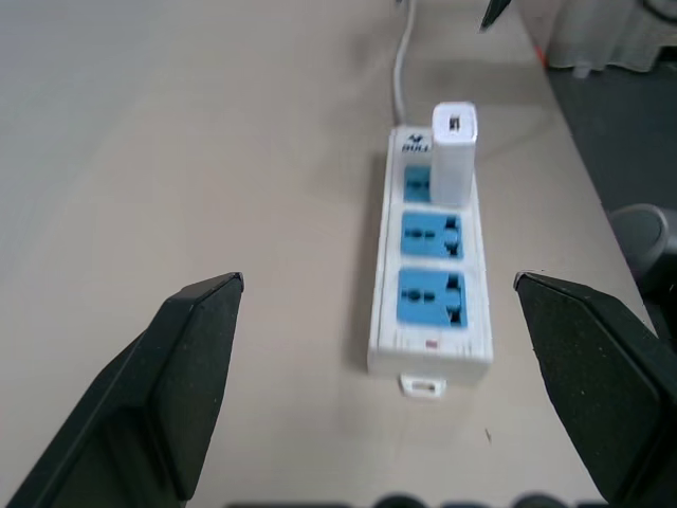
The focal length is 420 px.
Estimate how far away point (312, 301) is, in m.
0.247
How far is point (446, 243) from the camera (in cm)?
22.8
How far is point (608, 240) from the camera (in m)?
0.271
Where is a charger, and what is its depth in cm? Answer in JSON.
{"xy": [454, 153], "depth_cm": 21.4}
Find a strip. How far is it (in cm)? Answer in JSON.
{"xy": [434, 282], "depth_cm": 21.2}
